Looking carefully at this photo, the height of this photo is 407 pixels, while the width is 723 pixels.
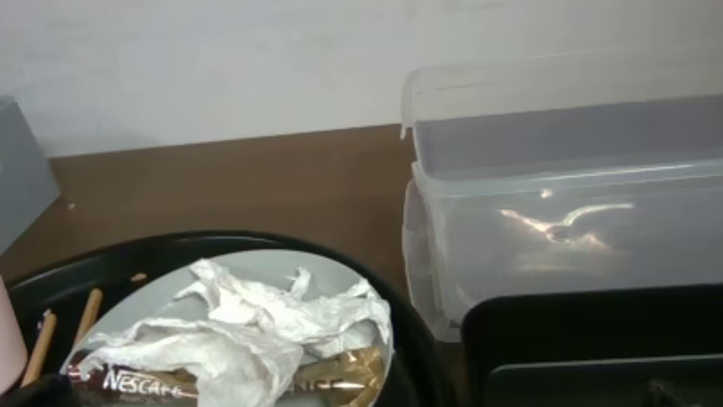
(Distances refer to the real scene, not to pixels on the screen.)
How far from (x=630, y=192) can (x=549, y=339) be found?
8.6 centimetres

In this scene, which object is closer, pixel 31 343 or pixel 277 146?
pixel 31 343

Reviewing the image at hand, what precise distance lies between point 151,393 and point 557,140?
338 mm

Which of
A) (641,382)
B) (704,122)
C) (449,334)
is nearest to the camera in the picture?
(641,382)

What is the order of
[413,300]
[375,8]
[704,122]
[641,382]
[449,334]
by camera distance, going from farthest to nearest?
[375,8] > [704,122] > [413,300] > [449,334] > [641,382]

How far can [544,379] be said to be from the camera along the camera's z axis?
30.4 centimetres

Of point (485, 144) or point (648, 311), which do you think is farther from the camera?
point (485, 144)

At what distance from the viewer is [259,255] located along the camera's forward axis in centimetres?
40.5

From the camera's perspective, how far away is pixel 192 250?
43.1 cm

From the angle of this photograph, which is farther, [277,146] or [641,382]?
[277,146]

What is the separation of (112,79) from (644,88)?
510 mm

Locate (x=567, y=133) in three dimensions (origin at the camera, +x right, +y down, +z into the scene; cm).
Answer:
(16.0, -5.5, 45.3)

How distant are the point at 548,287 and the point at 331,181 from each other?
0.250 m

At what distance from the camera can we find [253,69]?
599mm

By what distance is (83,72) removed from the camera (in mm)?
608

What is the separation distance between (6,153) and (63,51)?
0.144 m

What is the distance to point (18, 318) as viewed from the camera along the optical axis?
39.9cm

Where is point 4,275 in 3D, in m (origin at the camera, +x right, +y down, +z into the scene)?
(-0.285, 0.057, 0.459)

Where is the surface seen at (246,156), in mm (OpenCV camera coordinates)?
(-118, -48, 597)

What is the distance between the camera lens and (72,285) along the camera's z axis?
0.419 m

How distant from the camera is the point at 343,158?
564 mm

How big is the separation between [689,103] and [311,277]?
0.310 m

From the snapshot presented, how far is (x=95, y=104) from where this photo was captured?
62.7cm
